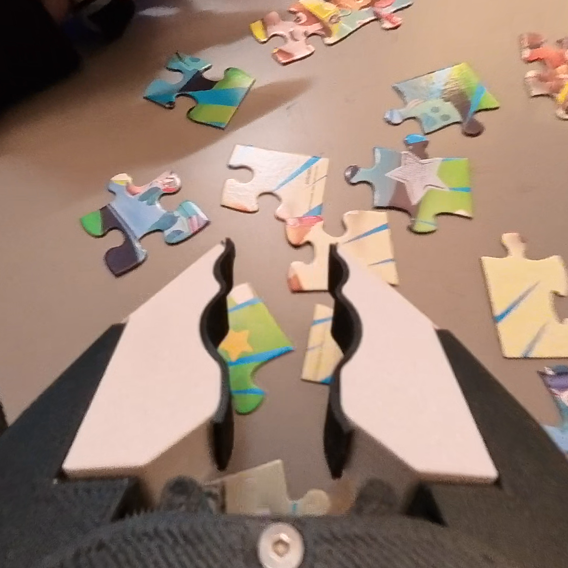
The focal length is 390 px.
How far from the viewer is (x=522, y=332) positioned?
0.20 m

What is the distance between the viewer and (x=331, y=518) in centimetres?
5.4

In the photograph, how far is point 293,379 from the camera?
191 mm

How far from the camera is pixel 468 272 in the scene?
0.21 m

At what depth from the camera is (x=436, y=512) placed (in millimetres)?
60

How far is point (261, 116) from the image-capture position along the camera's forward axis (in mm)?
247

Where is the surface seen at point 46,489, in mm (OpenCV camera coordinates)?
(-36, 32, 60)

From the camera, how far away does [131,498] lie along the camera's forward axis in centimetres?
6.1

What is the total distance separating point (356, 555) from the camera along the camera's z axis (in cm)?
5.0

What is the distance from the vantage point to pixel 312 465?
17.8 cm
